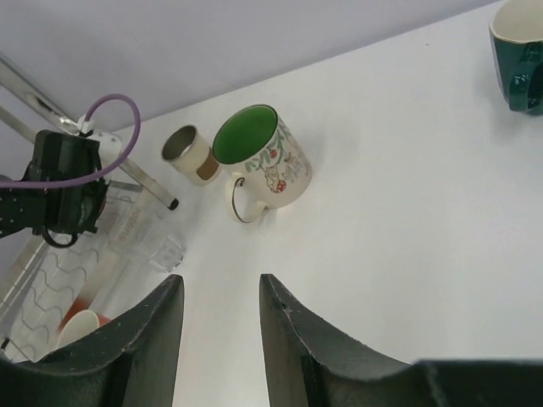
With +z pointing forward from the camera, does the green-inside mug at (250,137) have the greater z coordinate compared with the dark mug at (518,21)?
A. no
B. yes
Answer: B
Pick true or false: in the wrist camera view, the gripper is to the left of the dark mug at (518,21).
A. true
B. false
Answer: A
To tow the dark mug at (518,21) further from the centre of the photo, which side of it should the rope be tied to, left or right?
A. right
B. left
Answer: A
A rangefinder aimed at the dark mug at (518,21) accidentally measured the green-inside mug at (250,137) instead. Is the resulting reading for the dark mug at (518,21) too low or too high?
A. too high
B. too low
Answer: A
